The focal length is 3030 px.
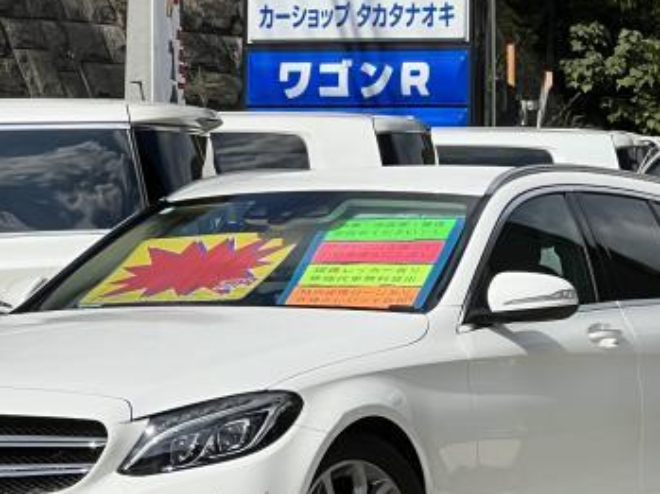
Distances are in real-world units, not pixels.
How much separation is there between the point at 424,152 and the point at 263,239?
5.67 m

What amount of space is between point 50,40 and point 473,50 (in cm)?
872

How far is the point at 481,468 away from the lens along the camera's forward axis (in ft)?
31.6

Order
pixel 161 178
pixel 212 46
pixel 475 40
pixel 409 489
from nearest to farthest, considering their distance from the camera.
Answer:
pixel 409 489
pixel 161 178
pixel 475 40
pixel 212 46

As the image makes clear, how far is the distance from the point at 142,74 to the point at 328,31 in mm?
5491

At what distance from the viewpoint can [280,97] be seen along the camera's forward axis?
25370 millimetres

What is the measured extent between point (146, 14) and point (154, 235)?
29.7 ft

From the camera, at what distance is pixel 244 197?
10613 millimetres

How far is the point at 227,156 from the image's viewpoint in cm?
1581

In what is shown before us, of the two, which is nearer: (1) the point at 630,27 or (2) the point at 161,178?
(2) the point at 161,178

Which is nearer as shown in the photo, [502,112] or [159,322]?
[159,322]

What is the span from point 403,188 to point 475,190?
26 cm

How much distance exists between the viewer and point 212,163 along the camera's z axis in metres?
14.5

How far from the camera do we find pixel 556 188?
10635mm

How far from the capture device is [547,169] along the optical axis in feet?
35.2

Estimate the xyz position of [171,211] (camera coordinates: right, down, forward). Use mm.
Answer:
(-568, -129, 10853)

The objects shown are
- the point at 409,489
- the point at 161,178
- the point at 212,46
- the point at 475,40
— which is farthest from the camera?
the point at 212,46

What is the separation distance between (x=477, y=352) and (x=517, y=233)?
0.73m

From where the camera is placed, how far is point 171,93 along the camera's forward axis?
791 inches

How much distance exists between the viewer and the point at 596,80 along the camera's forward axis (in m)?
49.9

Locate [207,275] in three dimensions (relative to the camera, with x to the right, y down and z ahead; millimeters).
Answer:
(-410, 95, 10115)

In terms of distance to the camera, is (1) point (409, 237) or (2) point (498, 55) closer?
(1) point (409, 237)

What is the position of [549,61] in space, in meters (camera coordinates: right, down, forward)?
(3.68, -3.11, 50.99)
